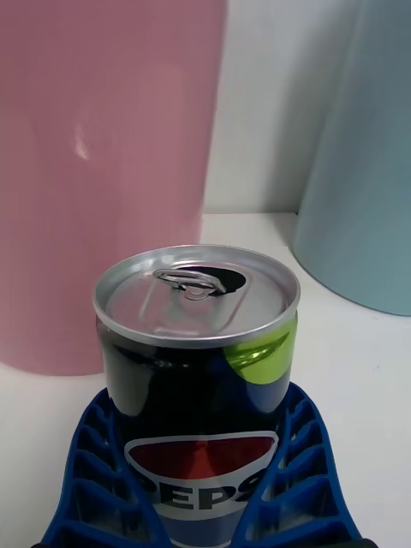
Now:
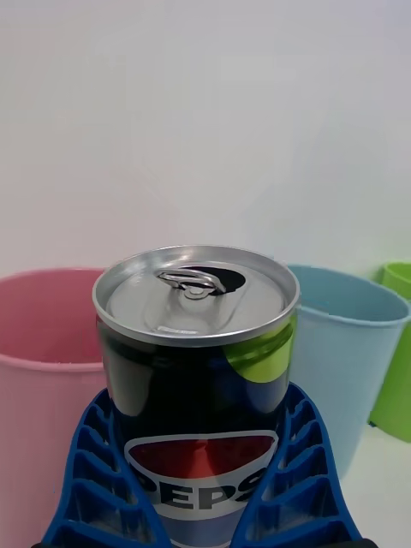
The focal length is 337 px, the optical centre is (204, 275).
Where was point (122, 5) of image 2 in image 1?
out of view
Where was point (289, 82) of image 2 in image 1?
out of view
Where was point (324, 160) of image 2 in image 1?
out of view
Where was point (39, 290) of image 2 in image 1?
out of view
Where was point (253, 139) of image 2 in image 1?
out of view
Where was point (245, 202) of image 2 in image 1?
out of view
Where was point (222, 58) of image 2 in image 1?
out of view
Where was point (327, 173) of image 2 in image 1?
out of view
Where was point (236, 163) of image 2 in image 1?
out of view
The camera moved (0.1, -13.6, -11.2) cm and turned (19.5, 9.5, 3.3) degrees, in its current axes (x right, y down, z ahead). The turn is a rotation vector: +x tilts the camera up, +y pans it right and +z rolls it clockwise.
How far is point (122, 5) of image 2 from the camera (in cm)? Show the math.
Same point in image 1: out of view, so can't triangulate
Depth by eye ~ 29.6 cm
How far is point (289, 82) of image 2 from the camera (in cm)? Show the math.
Same point in image 1: out of view, so can't triangulate
Depth by eye ~ 36.7 cm
